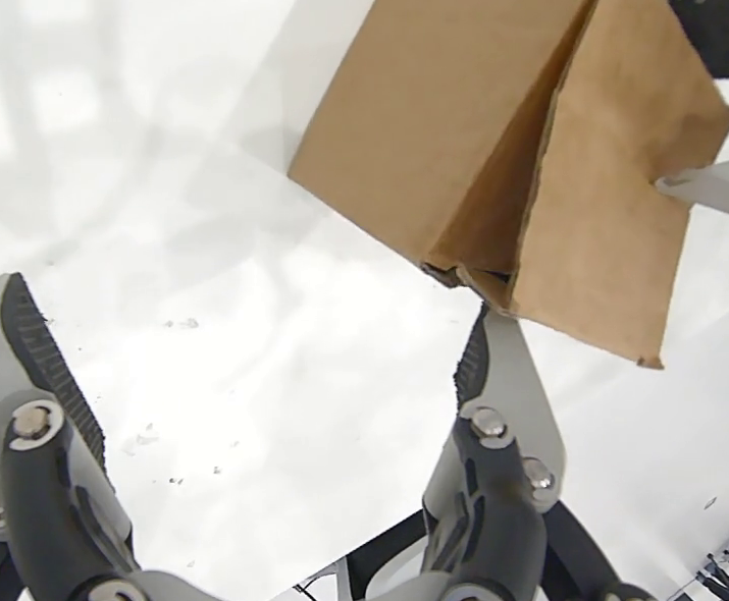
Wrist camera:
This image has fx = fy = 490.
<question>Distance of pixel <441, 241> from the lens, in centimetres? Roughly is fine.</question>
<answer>That's 12 cm.</answer>
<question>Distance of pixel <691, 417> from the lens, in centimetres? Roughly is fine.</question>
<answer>That's 307 cm.</answer>
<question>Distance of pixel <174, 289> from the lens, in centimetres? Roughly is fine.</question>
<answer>That's 18 cm.</answer>
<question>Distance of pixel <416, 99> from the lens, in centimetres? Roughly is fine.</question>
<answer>That's 13 cm.</answer>
